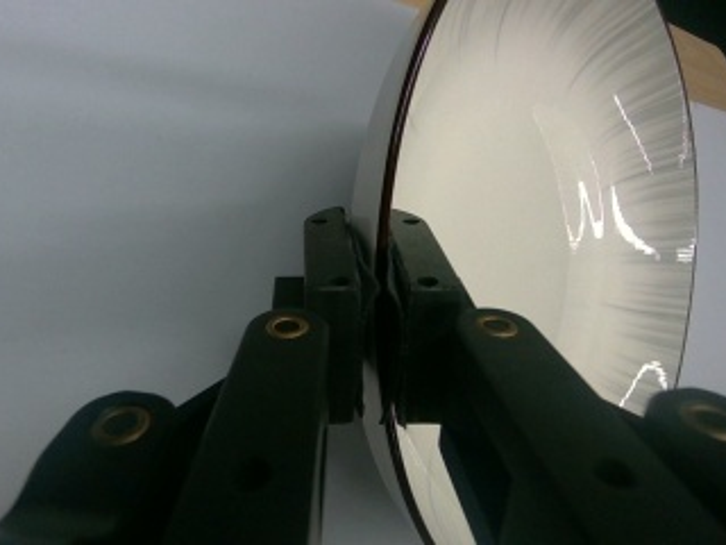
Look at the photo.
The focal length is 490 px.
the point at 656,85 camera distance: 18.5 centimetres
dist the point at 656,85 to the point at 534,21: 6.2 centimetres
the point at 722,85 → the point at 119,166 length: 56.3 centimetres
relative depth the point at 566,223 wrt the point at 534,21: 4.0 centimetres
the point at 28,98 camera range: 11.1 centimetres
